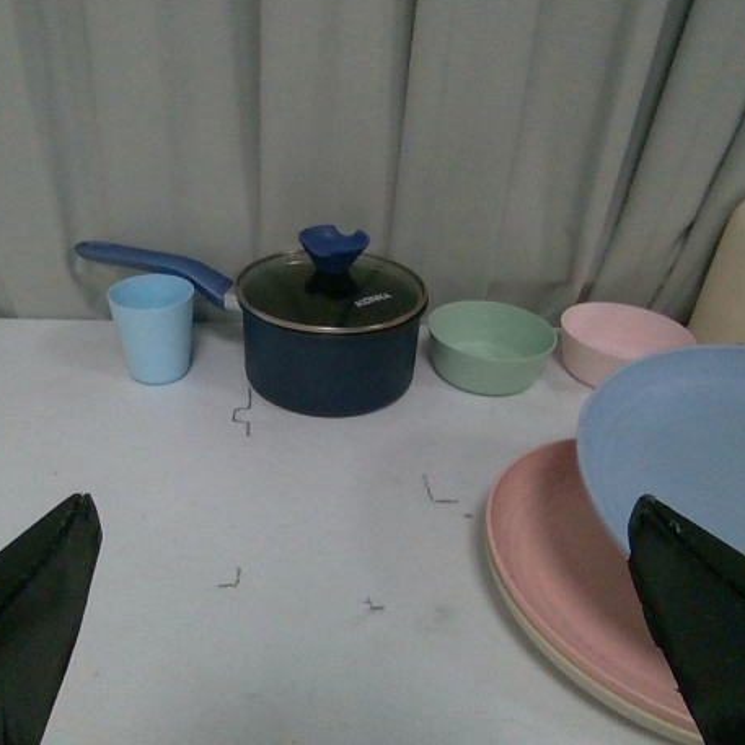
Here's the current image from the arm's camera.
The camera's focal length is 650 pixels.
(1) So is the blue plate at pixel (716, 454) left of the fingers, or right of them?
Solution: right
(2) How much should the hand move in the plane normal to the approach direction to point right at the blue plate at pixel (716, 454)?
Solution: right: 0.238 m; down: 0.163 m
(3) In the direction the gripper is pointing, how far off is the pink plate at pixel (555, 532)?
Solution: 0.240 m
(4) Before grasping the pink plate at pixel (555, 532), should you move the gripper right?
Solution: yes
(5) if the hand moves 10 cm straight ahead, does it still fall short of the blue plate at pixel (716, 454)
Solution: yes
